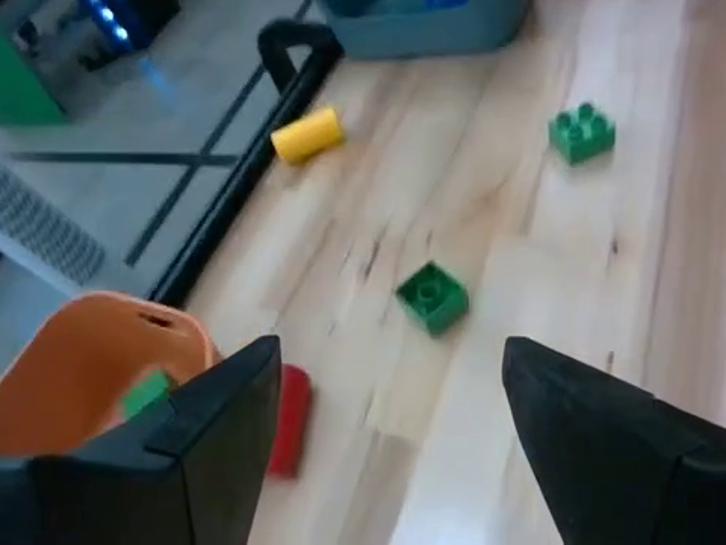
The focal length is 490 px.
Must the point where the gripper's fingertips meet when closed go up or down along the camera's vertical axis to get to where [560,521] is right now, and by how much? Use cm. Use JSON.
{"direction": "down", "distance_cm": 2.3}

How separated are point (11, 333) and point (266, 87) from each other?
1559 mm

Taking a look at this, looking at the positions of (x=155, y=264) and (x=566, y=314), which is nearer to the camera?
(x=566, y=314)

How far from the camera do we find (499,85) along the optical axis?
42.1 centimetres

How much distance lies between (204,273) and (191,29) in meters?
3.308

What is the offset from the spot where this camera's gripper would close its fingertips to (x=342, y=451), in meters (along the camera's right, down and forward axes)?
(-0.020, 0.083, 0.170)

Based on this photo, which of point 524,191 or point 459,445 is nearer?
point 459,445

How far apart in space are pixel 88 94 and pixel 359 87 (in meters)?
3.298

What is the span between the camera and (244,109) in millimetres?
2315

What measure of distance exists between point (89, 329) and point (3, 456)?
3.52 inches

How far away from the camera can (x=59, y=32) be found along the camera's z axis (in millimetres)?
3197

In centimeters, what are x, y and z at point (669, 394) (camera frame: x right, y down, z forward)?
(15.1, 6.0, 24.2)

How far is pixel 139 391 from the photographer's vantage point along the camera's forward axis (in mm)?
310

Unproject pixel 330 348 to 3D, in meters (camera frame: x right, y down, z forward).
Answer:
(-0.022, 0.051, 0.324)

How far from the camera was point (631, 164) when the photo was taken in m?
0.329

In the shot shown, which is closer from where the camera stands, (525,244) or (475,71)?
(525,244)

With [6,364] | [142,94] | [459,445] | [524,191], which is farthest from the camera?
[142,94]

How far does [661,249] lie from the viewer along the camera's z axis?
28.8 centimetres

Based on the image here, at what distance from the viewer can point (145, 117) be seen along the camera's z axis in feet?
8.602

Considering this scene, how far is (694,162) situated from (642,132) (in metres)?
0.043

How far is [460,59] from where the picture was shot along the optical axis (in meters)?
0.461

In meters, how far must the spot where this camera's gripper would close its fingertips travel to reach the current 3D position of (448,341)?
0.195

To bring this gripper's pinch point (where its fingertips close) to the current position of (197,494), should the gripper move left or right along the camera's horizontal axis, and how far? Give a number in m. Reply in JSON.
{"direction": "left", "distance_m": 0.029}

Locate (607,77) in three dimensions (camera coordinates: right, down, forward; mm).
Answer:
(189, -151, 384)

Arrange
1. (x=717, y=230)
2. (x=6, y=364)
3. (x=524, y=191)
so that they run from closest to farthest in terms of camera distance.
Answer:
(x=717, y=230)
(x=524, y=191)
(x=6, y=364)

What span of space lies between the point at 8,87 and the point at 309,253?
11.365 ft

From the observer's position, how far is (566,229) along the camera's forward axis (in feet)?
1.040
